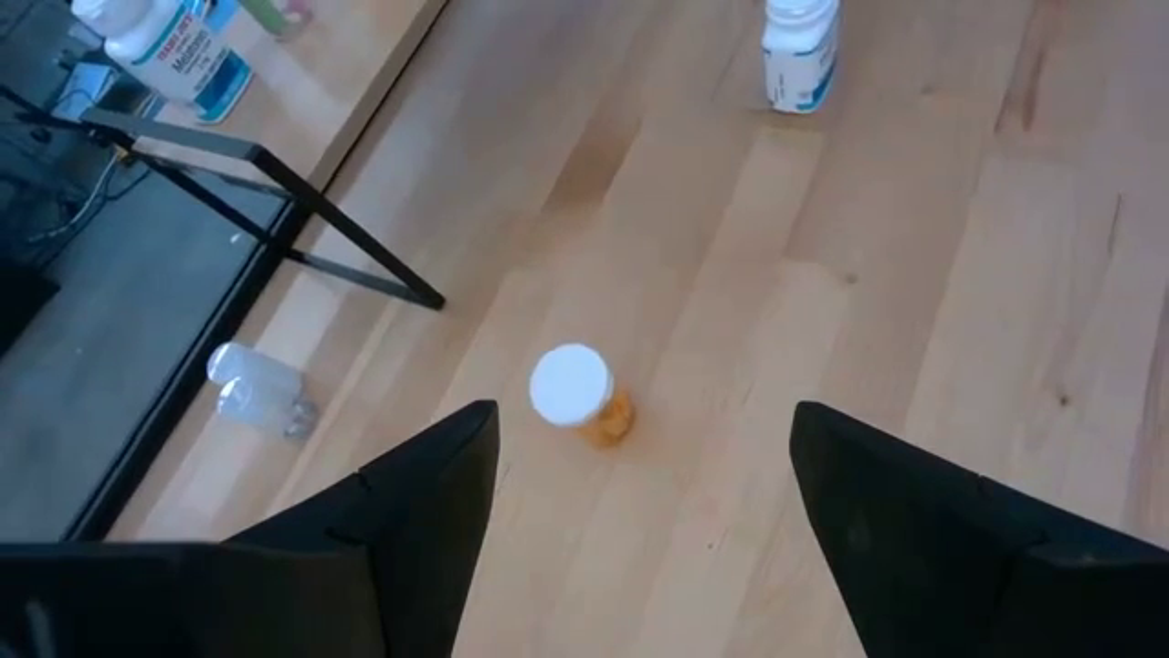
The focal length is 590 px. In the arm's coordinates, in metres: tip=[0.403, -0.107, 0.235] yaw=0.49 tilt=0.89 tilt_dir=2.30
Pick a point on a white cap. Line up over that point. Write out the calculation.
White cap: at (576, 388)
Where the gripper would land: (740, 584)
Error right in the image ≈ -0.070 m
Error up in the image ≈ 0.093 m
Image right, in the arm's axes = (cos(yaw), sin(yaw)) = (cos(0.49), sin(0.49)) = (0.882, 0.471)
Image up, in the arm's axes = (-sin(yaw), cos(yaw)) = (-0.471, 0.882)
Move = error right × image right + error up × image up = -0.070 × (0.882, 0.471) + 0.093 × (-0.471, 0.882) = (-0.106, 0.049) m
Target = tip + move = (0.403, -0.107) + (-0.106, 0.049) = (0.297, -0.058) m
Length of the move = √((-0.106)² + 0.049²) = 0.117 m
Lined up already (within 0.02 m)? 0.117 ≥ 0.02, so no
